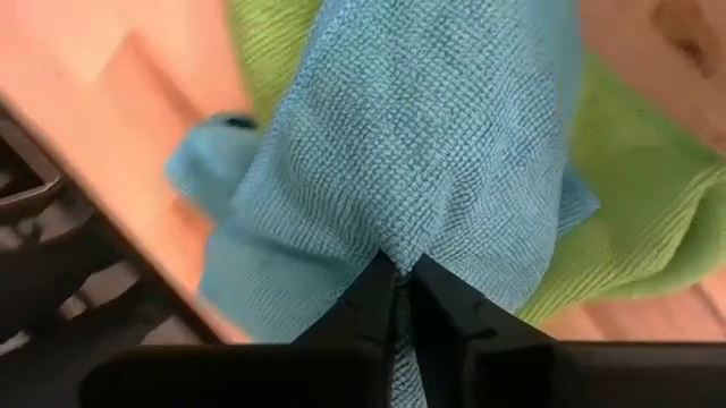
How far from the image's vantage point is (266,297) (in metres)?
0.141

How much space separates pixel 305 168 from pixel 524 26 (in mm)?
78

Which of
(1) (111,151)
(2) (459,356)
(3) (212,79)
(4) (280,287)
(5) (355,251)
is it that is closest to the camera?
(2) (459,356)

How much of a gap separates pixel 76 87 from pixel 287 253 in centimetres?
15.7

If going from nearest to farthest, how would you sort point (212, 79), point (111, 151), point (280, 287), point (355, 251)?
point (355, 251) → point (280, 287) → point (212, 79) → point (111, 151)

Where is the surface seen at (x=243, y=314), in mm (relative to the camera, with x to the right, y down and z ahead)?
(-53, 46, 152)

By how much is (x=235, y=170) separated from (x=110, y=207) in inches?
4.27

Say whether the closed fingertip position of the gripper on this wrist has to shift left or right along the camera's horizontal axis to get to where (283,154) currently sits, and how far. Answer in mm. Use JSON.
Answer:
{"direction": "left", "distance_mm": 38}

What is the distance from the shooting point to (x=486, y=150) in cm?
10.9

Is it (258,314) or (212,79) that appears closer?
(258,314)

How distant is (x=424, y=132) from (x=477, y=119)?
0.054ft

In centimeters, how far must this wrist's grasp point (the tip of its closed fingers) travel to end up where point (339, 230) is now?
2.2

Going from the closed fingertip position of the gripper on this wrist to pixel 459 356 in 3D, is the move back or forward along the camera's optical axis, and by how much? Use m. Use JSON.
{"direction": "back", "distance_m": 0.047}

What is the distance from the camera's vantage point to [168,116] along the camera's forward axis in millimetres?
179

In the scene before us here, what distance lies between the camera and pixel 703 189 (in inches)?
4.88

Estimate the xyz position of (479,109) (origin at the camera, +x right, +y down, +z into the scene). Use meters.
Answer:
(0.032, -0.028, 0.108)

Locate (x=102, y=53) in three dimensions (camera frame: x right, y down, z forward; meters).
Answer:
(-0.131, -0.073, 0.178)

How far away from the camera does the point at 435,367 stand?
0.077 meters

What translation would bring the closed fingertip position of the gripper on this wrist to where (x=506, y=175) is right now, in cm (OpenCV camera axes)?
(3.1, -2.7, 0.4)

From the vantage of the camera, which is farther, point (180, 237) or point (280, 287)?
point (180, 237)

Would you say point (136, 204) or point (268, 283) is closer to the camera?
point (268, 283)

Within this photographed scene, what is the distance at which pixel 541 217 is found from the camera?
0.123 m

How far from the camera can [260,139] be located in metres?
0.153

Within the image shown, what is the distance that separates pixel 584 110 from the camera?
13.5 centimetres

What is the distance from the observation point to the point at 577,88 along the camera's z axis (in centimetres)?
12.3

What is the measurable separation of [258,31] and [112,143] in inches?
4.40

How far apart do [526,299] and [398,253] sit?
0.196 feet
